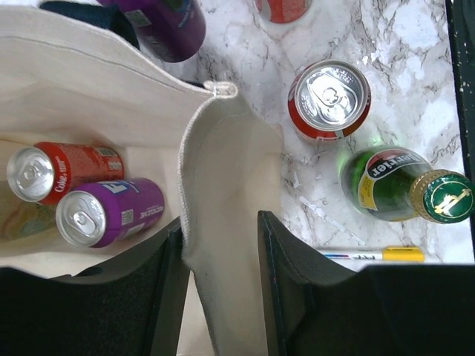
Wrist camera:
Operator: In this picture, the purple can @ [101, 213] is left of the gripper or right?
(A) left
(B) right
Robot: A
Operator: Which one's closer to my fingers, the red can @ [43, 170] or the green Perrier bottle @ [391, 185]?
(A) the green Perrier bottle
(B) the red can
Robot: A
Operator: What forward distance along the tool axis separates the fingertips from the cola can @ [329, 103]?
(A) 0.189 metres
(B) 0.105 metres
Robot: B
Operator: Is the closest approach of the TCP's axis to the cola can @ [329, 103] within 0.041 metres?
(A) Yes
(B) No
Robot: B
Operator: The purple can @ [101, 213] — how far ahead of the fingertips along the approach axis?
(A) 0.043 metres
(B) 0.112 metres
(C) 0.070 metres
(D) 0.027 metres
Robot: C
